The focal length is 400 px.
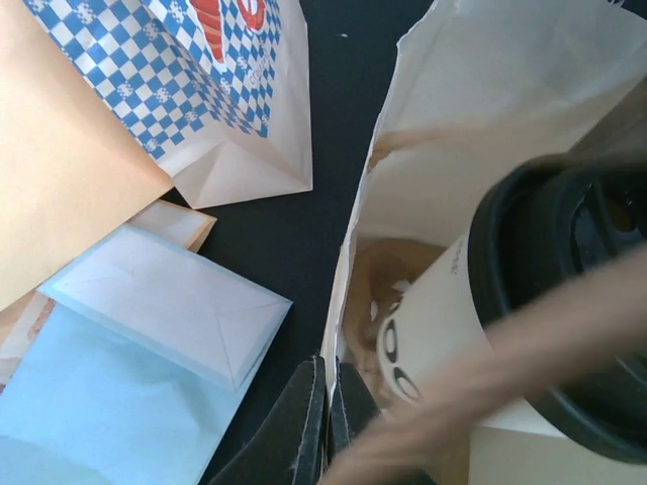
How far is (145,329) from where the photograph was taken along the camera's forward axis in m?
0.352

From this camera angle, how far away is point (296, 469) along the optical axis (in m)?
0.053

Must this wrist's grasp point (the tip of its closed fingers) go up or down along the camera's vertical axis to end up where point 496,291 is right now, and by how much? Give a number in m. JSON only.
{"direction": "up", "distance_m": 0.021}

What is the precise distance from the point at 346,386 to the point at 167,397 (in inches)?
13.37

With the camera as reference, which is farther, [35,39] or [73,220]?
[73,220]

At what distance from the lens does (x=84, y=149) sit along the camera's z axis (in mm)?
371

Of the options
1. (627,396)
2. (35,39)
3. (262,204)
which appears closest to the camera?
(627,396)

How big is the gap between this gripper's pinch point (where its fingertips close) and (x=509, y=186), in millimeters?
73

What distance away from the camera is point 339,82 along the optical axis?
0.507 m

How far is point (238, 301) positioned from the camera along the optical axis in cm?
38.8

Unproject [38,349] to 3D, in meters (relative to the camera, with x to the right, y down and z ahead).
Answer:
(-0.275, 0.100, 0.376)

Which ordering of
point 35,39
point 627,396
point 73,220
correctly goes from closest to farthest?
point 627,396 < point 35,39 < point 73,220

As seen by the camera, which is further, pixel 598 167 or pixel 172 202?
pixel 172 202

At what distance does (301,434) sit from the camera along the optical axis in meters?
0.060

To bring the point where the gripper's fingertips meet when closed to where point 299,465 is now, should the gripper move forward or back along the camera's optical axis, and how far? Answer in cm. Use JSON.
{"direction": "back", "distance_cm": 4.0}

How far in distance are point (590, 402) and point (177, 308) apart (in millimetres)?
344

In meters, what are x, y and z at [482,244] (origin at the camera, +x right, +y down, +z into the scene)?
(0.042, 0.000, 0.105)

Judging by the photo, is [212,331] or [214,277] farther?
[214,277]

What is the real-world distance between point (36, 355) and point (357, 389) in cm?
41.9

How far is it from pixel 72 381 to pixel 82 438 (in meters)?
0.052

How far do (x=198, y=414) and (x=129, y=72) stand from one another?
0.299 m

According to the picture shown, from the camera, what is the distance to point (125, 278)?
15.03 inches

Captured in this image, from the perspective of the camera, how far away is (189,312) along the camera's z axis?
1.214 feet

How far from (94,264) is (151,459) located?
0.616ft

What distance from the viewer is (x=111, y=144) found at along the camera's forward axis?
1.270 feet

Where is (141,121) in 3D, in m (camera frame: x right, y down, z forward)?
(-0.164, -0.110, 0.351)

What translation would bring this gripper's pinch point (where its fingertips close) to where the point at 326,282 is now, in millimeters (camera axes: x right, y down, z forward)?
(0, 5, 310)
